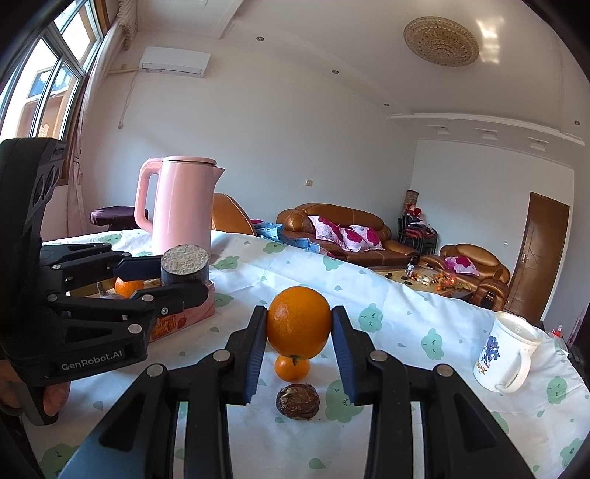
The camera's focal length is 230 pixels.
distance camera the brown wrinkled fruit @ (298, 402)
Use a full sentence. The brown wrinkled fruit @ (298, 402) is at a depth of 163 millimetres.
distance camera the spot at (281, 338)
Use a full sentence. The spot at (281, 338) is at a depth of 106 millimetres.
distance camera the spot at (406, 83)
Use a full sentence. The spot at (406, 83) is at a depth of 2235 millimetres.
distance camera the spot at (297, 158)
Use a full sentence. The spot at (297, 158) is at a depth of 2789 millimetres.
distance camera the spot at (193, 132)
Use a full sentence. The spot at (193, 132) is at a depth of 2022 millimetres.
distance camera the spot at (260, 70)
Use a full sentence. The spot at (260, 70) is at a depth of 2106 millimetres.
